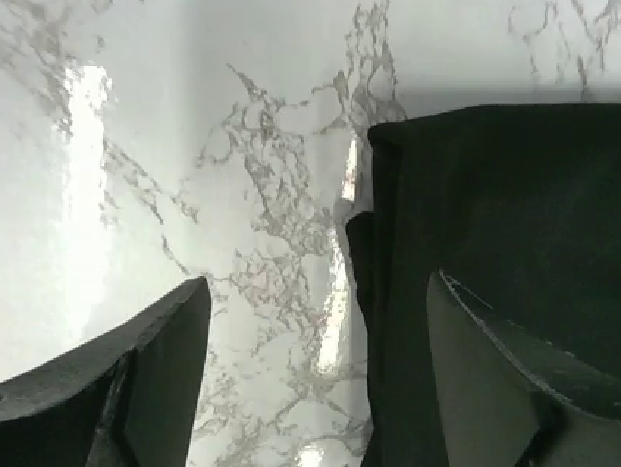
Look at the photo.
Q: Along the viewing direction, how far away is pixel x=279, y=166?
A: 20.5 cm, roughly.
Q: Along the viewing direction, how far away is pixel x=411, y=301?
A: 22.0 cm, roughly.
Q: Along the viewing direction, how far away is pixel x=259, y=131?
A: 19.9 cm, roughly.
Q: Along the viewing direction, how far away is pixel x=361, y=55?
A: 19.4 cm, roughly.
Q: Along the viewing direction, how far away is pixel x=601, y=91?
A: 21.4 cm, roughly.
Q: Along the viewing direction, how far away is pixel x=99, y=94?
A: 18.6 cm, roughly.
